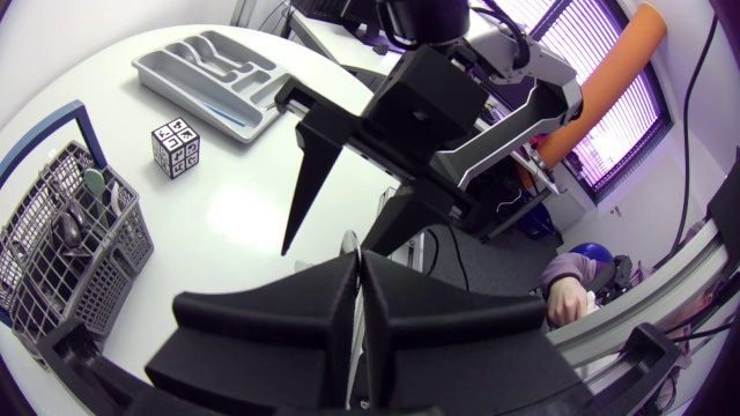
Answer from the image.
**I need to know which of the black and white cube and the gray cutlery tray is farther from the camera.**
The gray cutlery tray.

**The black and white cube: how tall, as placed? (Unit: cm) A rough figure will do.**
Approx. 6 centimetres.

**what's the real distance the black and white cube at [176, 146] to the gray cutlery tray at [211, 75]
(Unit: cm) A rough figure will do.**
Approx. 29 centimetres.

